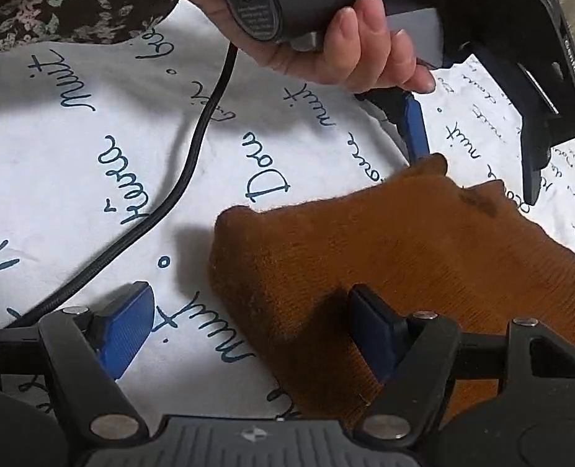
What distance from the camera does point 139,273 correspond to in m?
0.167

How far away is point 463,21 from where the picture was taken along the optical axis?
212 mm

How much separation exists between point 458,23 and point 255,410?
8.16 inches

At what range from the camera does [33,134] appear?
175 mm

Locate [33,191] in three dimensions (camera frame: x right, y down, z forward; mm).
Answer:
(-99, -15, 161)

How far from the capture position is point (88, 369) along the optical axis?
7.1cm

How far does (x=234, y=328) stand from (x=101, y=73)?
0.148 m

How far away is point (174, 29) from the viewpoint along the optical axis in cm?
26.9

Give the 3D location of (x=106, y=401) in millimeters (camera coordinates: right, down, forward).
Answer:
(-27, 26, 64)

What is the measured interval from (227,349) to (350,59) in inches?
4.77

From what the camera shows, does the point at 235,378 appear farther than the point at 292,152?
No

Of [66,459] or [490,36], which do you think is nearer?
[66,459]

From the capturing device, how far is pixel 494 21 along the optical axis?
0.202 meters

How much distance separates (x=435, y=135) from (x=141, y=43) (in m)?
0.224

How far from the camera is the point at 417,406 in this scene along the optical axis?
6.6 cm

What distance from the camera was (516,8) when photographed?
0.622ft

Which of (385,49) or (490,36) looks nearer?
(385,49)

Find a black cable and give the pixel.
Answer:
(190, 172)
